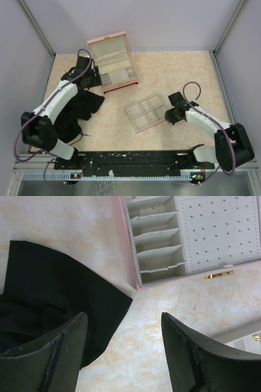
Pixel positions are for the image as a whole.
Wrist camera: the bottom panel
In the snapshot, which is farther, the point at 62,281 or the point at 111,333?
the point at 111,333

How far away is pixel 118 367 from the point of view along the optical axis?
31.5 cm

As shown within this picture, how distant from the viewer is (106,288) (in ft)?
0.931

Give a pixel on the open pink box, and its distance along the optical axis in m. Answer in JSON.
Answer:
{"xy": [216, 232], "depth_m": 0.224}

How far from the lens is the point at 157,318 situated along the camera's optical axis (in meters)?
0.311

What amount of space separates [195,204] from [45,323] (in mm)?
245

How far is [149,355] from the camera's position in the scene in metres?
0.320

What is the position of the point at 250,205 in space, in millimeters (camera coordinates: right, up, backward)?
(152, 111, -226)

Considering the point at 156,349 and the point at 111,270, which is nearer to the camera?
the point at 111,270

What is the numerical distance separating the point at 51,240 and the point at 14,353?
240 mm

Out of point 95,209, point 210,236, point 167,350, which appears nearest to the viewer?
point 167,350

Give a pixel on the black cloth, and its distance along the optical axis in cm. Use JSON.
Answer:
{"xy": [49, 286], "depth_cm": 23.5}

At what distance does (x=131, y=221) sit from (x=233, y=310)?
25.6 centimetres

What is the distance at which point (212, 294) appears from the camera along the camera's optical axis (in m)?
0.320

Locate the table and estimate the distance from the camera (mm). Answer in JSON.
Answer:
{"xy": [70, 220], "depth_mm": 264}

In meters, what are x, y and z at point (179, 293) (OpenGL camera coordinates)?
(0.085, 0.000, -0.310)

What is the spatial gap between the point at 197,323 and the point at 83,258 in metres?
0.229

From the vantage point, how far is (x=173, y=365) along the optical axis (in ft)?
0.367

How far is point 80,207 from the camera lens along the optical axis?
263 millimetres

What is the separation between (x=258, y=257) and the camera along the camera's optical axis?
23.7 centimetres
